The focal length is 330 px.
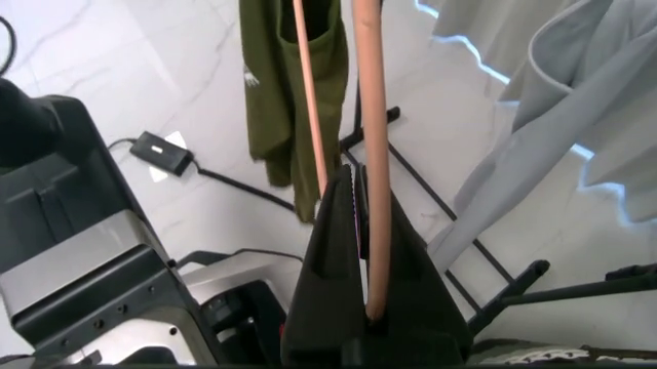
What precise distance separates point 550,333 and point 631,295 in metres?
0.301

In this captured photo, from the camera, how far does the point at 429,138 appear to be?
4.090ft

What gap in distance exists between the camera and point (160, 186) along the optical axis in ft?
3.849

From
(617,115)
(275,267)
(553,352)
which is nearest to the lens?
(553,352)

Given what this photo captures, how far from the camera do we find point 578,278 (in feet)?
3.346

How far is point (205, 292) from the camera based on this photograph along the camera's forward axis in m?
0.801

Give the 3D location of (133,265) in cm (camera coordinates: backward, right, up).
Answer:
(-36.4, -21.1, -9.3)

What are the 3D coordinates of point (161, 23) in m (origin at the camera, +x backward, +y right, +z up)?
(-1.521, -0.753, 0.739)

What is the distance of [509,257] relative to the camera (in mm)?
1050

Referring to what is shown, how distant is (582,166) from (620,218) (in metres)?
0.210

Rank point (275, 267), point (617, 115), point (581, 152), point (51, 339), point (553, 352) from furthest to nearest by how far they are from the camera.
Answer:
point (581, 152), point (617, 115), point (275, 267), point (553, 352), point (51, 339)

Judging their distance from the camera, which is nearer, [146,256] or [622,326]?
[146,256]

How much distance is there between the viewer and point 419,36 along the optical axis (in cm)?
147.1

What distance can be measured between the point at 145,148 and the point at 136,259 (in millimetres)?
960

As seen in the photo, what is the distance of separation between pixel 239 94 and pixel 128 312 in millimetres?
1123

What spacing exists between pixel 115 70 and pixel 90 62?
0.124 meters

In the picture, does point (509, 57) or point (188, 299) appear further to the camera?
point (509, 57)

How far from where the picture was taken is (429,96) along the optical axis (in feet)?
4.360

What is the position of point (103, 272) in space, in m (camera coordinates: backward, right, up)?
(-0.351, -0.237, -0.096)

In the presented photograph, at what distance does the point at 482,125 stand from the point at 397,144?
0.347 meters

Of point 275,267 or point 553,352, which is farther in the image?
point 275,267

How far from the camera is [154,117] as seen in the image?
1.294m

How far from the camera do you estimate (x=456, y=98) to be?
4.352 feet
